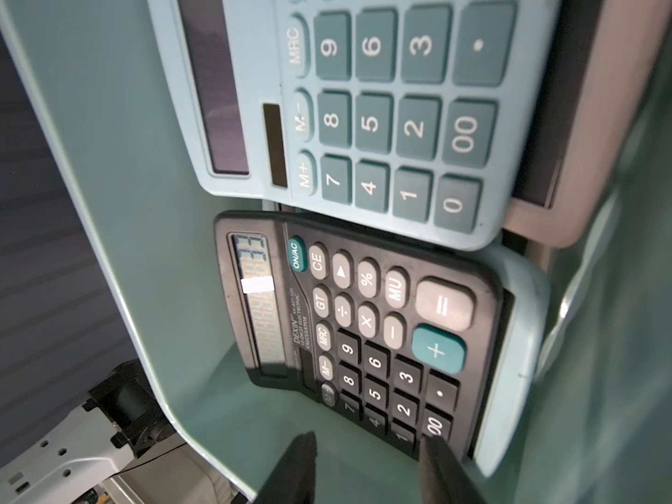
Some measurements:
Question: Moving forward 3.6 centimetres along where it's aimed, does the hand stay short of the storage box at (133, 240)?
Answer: yep

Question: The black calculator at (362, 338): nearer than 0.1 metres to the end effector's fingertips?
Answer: yep

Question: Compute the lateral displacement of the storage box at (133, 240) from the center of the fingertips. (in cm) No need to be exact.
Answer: left by 12 centimetres

